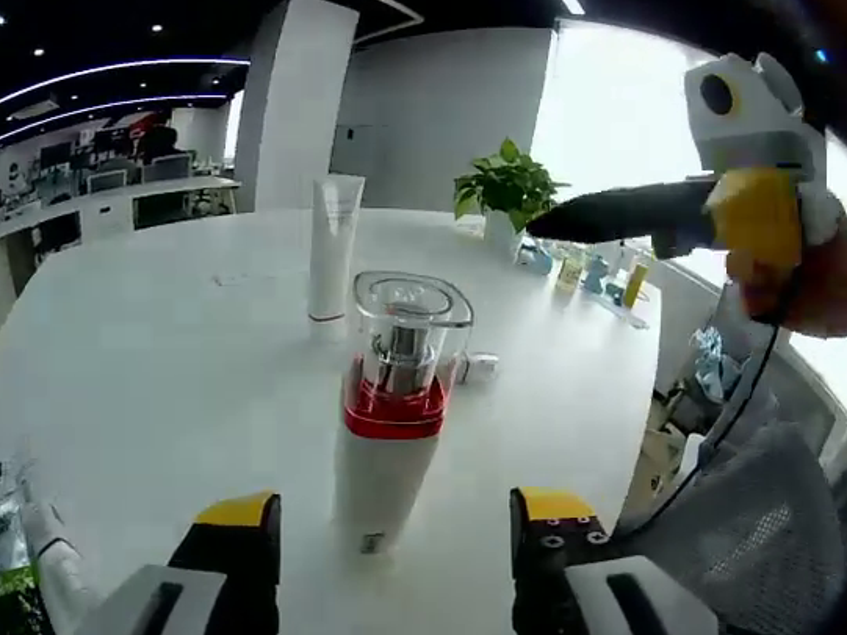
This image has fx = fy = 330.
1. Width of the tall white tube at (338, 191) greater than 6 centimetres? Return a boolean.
False
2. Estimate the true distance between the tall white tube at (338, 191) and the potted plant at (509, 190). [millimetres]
Somewhere around 824 millimetres.
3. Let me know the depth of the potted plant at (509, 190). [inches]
Roughly 36.0 inches.
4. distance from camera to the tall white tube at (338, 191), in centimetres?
The depth is 29.3 centimetres.
